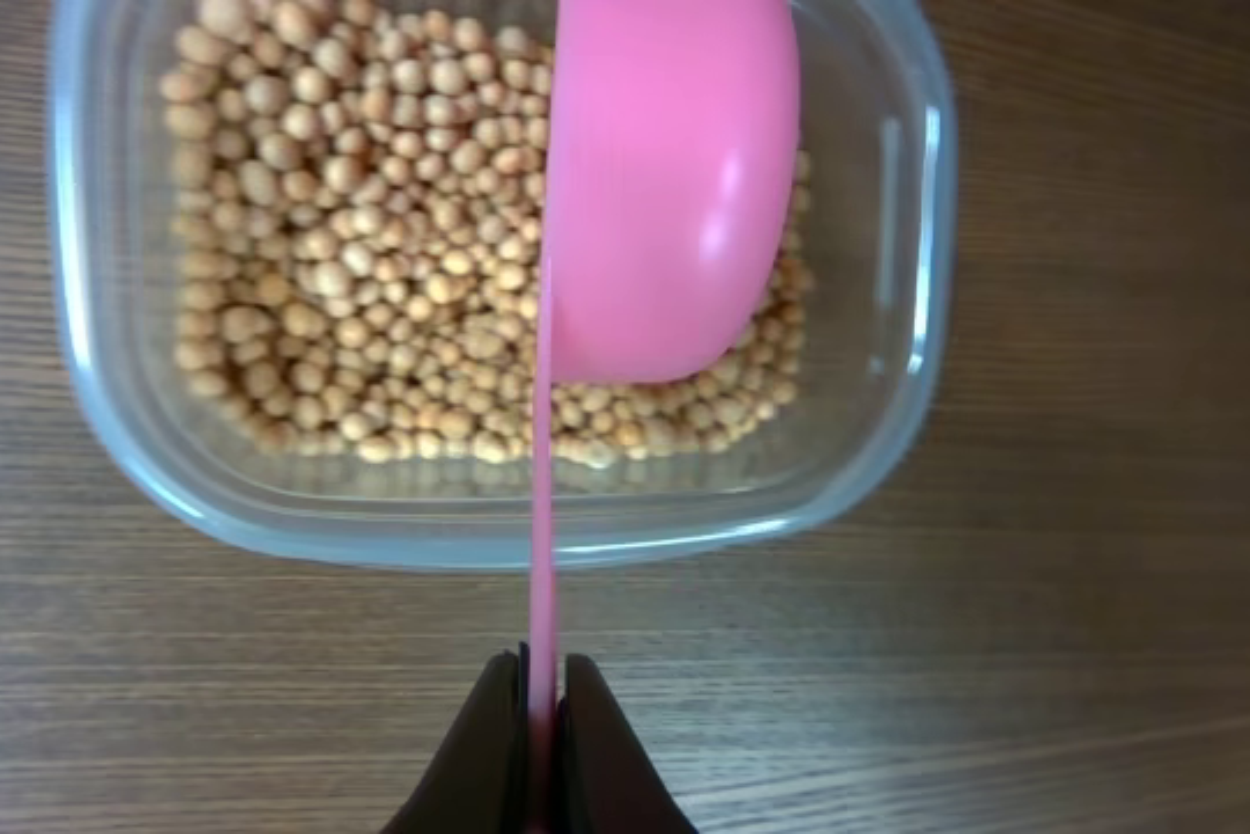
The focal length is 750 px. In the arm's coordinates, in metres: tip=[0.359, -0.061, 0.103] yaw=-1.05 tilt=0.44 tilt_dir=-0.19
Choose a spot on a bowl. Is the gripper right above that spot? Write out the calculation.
Bowl: pixel (420, 513)
Going straight down, the gripper lands at: (468, 581)
Gap right in the picture ≈ -0.008 m
Gap up in the picture ≈ 0.012 m
Picture right, in the arm's axes = (cos(yaw), sin(yaw)) = (cos(-1.05), sin(-1.05)) = (0.498, -0.867)
Picture up, in the arm's axes = (-sin(yaw), cos(yaw)) = (0.867, 0.498)
Move = gap right × picture right + gap up × picture up = -0.008 × (0.498, -0.867) + 0.012 × (0.867, 0.498) = (0.006, 0.013) m
Goal = tip + move = (0.359, -0.061) + (0.006, 0.013) = (0.365, -0.048) m
Length of the move = √(0.006² + 0.013²) = 0.014 m
Lined up (within 0.02 m)? 0.014 < 0.02, so yes
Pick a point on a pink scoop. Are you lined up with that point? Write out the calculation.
Pink scoop: pixel (677, 68)
Going straight down, the gripper lands at: (468, 581)
Gap right in the picture ≈ 0.024 m
Gap up in the picture ≈ 0.083 m
Picture right, in the arm's axes = (cos(yaw), sin(yaw)) = (cos(-1.05), sin(-1.05)) = (0.498, -0.867)
Picture up, in the arm's axes = (-sin(yaw), cos(yaw)) = (0.867, 0.498)
Move = gap right × picture right + gap up × picture up = 0.024 × (0.498, -0.867) + 0.083 × (0.867, 0.498) = (0.084, 0.021) m
Goal = tip + move = (0.359, -0.061) + (0.084, 0.021) = (0.443, -0.040) m
Length of the move = √(0.084² + 0.021²) = 0.087 m
Lined up (within 0.02 m)? 0.087 ≥ 0.02, so no
